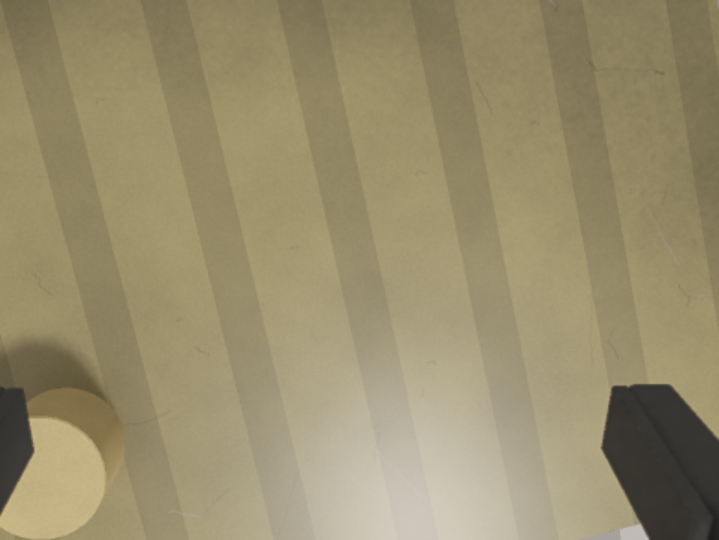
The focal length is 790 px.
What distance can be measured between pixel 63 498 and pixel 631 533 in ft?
0.601

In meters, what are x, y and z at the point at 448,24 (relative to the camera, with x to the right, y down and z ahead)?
(0.027, -0.075, 0.244)

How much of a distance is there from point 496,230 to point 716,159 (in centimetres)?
7.5

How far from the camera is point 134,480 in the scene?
25.1cm

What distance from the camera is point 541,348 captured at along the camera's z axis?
0.259 m

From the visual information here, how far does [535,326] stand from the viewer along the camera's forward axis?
0.846 feet

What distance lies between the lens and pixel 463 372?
257 millimetres

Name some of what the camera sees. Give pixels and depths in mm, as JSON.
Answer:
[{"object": "cylinder", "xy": [65, 464], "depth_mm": 218}]

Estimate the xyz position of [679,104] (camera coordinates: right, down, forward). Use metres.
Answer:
(0.101, -0.052, 0.254)

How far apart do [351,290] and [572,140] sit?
8.4 centimetres

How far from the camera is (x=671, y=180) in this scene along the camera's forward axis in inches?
10.10

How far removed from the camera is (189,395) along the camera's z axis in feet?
0.817

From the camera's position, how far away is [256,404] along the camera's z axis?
0.826 ft

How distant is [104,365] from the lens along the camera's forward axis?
0.245 metres

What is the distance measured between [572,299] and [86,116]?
0.532 ft
